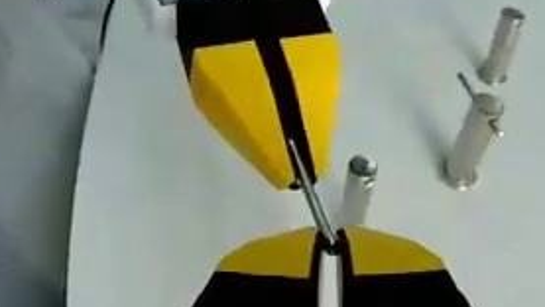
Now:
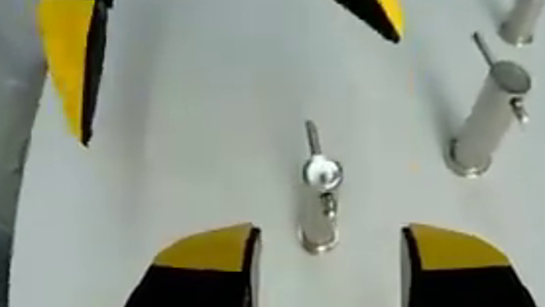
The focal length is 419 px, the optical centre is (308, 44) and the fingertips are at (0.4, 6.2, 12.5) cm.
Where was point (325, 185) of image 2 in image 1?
[369, 182]
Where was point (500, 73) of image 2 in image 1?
[480, 102]
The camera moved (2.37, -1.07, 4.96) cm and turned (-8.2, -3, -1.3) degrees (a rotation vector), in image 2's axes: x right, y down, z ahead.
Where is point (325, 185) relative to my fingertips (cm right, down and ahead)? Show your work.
Same point in image 1: (369, 182)
Lens distortion: small
Corrected for the turn = (369, 182) rotated by (8.2, 3, 1.3) degrees = (387, 121)
Disparity in y = 121 − 185 = -64 px
Pixels from centre = 121 − 44 = 77 px
Depth = (focal length × move down − pixels from centre × move ahead) ÷ disparity = (419 × (-1.07) − 77 × 4.96) ÷ (-64) = (-448.33 − 381.92) ÷ (-64) = -830.25 ÷ (-64) = 13.0 cm
Right of the camera ≈ 0.5 cm
Down from the camera ≈ 4.6 cm
From the fingertips = (right, down, depth) − fingertips = (0.5, 4.6, 13.0) − (0.4, 6.2, 12.5) = (0.1, -1.6, 0.5) cm
Would closing now pinch that exact spot? maybe
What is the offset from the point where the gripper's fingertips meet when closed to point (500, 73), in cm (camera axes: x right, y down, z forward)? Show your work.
Same point in image 1: (480, 102)
Lens distortion: too large to triangulate
Estimated depth ≈ 16.2 cm
Right of the camera ≈ 8.0 cm
Down from the camera ≈ 1.2 cm
From the fingertips = (right, down, depth) − fingertips = (8.0, 1.2, 16.2) − (0.4, 6.2, 12.5) = (7.6, -5.0, 3.7) cm
Would closing now pinch that exact spot? no
